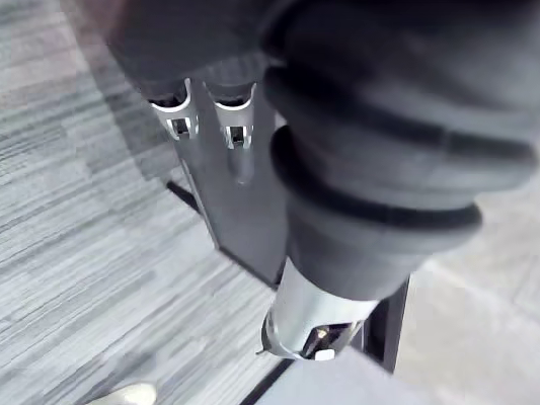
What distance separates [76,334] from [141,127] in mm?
516

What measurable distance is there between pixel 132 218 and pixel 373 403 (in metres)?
1.163

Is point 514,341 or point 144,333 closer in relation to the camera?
point 514,341

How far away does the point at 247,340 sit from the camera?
1.225 meters

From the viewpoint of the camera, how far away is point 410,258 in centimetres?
10.3

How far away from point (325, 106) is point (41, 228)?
28.28 inches

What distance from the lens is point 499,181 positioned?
0.072 meters

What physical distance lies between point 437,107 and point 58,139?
2.232 ft

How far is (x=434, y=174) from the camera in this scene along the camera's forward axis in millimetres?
70

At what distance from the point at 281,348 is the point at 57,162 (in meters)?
0.593

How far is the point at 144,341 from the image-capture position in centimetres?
87.7

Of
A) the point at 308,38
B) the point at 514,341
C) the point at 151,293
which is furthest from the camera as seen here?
the point at 151,293

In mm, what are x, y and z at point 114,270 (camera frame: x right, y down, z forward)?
(-375, 167, 751)

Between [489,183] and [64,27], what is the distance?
67.9 cm

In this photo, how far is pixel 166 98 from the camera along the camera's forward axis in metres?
0.140

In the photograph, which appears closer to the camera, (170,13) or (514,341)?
(170,13)

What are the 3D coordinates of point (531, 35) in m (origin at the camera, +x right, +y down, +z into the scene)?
(0.060, -0.038, 0.071)

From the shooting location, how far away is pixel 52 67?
1.799 feet

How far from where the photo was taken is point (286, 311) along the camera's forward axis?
0.586 feet

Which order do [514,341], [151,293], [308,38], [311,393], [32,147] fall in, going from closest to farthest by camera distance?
[308,38]
[514,341]
[32,147]
[151,293]
[311,393]

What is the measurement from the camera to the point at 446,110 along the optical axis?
6.4 cm

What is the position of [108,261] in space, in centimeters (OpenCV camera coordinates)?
(-38.0, 14.2, 73.4)

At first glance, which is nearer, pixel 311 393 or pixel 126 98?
pixel 126 98
